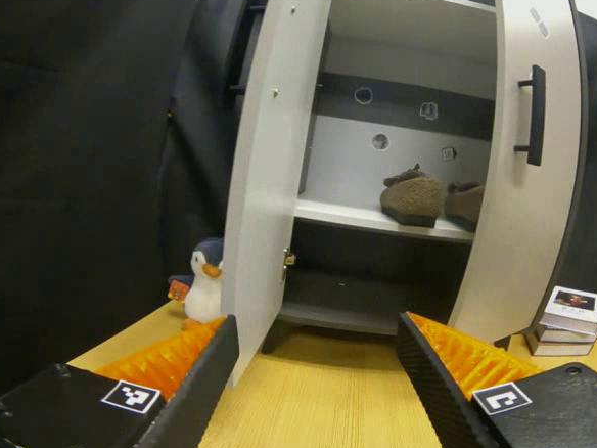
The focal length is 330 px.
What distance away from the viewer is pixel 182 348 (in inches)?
4.81

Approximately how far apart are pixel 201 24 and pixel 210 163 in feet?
1.973

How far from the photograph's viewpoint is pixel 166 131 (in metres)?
1.038

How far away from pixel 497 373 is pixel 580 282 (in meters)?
1.408

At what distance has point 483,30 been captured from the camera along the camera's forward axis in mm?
449

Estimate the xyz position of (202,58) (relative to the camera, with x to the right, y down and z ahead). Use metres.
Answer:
(-0.360, -0.650, 0.995)

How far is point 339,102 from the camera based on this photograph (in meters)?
0.686

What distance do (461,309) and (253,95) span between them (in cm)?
43.5

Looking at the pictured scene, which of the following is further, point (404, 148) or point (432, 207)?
point (404, 148)

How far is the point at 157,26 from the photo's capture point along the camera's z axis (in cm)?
81.6

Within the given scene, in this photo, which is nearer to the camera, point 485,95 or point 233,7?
point 485,95

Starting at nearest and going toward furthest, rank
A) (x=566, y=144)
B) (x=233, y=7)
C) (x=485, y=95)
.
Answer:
(x=566, y=144) < (x=485, y=95) < (x=233, y=7)

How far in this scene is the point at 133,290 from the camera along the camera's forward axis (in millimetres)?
1042

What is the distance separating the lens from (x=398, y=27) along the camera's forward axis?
1.751ft

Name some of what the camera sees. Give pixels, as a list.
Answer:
- table (332, 418)

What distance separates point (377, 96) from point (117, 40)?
76.6cm

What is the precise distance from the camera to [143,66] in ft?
2.749

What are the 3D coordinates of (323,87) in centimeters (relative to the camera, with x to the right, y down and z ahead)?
(5.3, -34.9, 68.0)
